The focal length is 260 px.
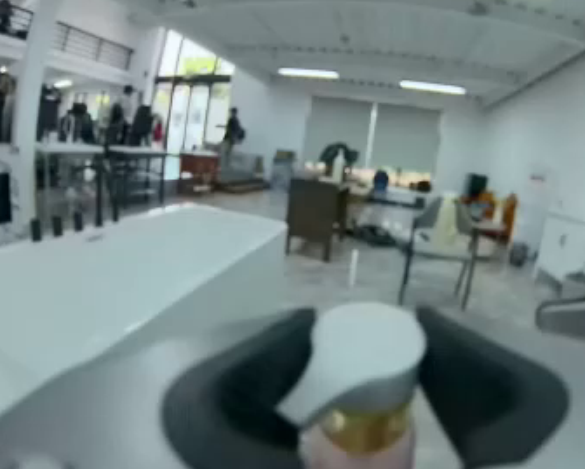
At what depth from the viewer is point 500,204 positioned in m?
2.510

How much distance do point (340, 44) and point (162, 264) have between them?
424.0 centimetres

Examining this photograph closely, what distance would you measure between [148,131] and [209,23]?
6.391 ft

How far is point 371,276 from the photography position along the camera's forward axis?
2.182 meters

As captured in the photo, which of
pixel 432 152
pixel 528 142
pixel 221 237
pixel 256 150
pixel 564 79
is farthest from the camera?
pixel 256 150

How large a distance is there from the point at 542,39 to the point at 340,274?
3.671m

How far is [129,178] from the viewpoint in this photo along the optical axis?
12.008 ft

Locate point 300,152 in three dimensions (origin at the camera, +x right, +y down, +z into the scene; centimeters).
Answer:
(12.3, -170.8, 539.1)

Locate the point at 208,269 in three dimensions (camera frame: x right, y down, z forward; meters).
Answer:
(-0.283, 0.119, 0.914)

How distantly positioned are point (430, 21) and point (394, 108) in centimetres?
259.7

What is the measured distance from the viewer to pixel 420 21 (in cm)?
229.6

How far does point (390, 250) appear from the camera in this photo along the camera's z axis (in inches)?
110.83

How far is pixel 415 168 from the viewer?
195.33 inches

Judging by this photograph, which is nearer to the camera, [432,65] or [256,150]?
[432,65]

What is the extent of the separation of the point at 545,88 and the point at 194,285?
15.165ft

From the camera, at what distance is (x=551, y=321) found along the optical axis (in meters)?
0.146

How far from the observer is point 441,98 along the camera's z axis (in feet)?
14.443

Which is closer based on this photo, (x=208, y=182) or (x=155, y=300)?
(x=155, y=300)

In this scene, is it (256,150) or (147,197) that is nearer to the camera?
(147,197)

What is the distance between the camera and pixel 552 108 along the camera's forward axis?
213.8 cm

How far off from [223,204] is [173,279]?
3.533 meters

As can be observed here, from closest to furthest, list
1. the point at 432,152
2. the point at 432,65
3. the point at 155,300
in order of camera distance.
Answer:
the point at 155,300 < the point at 432,65 < the point at 432,152

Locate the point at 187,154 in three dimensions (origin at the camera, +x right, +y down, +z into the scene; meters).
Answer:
(-1.781, -1.255, 4.253)
